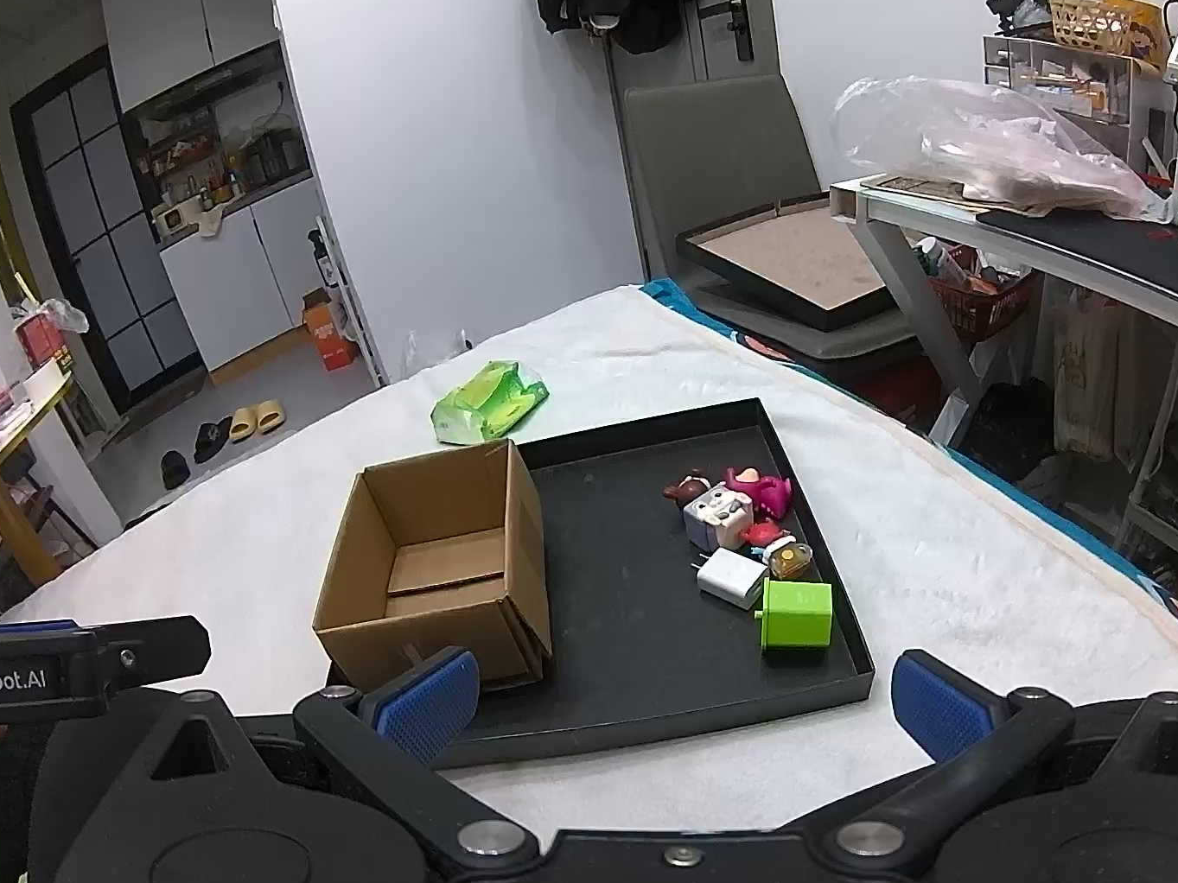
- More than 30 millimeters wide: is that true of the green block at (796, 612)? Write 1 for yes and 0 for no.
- 1
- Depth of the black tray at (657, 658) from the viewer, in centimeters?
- 46.9 centimeters, roughly.
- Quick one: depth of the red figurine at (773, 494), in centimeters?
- The depth is 55.3 centimeters.
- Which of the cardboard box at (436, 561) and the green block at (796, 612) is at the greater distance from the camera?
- the cardboard box
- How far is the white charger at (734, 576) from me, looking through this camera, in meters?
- About 0.495 meters from the camera.
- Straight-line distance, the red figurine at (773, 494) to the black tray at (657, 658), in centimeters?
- Looks like 17.8 centimeters.
